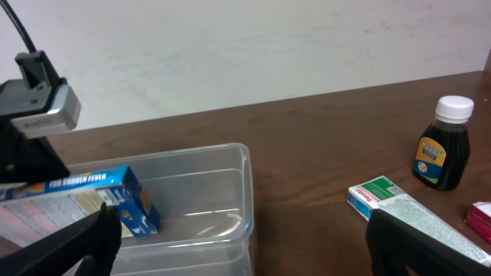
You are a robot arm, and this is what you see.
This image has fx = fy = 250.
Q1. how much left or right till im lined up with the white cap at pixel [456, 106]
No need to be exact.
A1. right 23cm

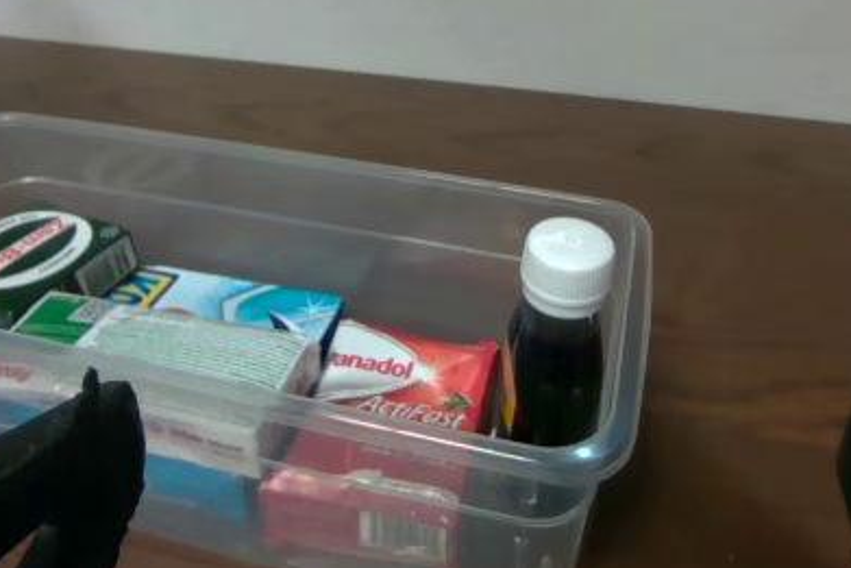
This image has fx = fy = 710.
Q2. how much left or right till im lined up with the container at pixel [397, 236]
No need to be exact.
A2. left 4cm

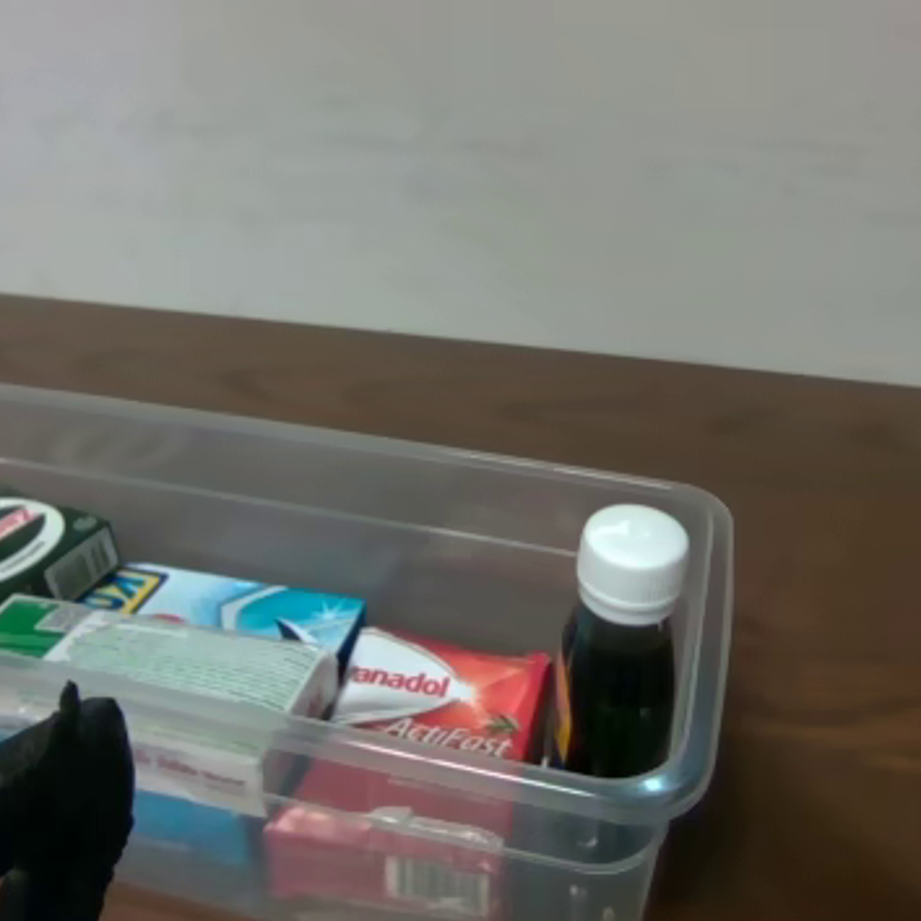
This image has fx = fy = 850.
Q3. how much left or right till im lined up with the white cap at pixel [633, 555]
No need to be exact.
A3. right 2cm

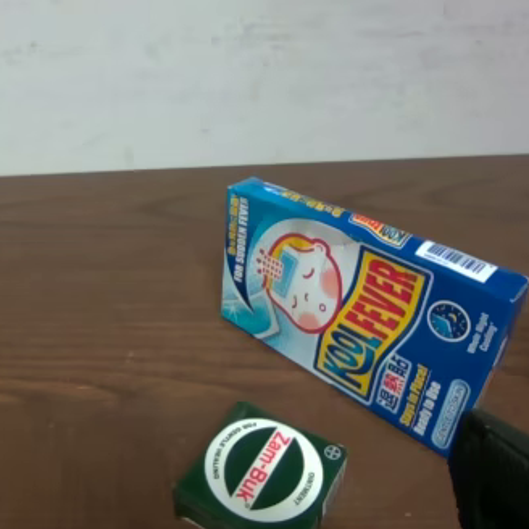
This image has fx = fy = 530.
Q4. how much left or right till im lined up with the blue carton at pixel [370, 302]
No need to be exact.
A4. right 10cm

